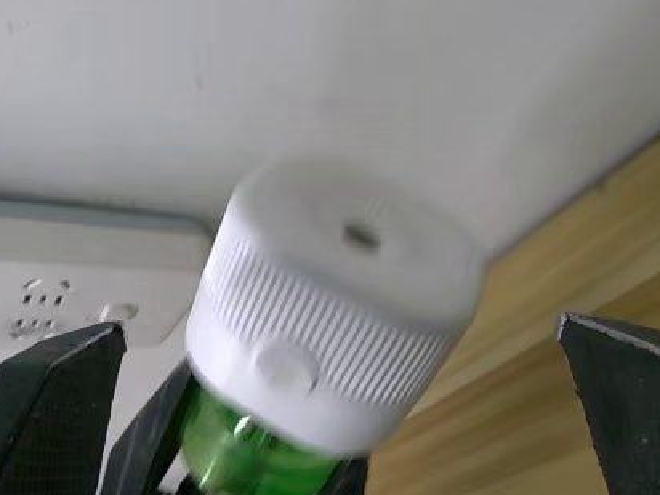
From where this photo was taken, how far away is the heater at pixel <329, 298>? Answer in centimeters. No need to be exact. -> 11 cm.
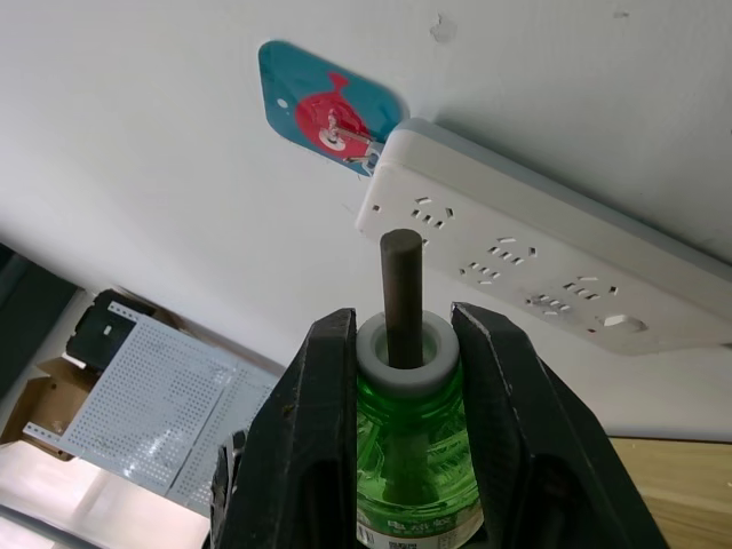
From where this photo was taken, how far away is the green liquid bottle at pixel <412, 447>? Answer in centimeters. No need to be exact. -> 9 cm.
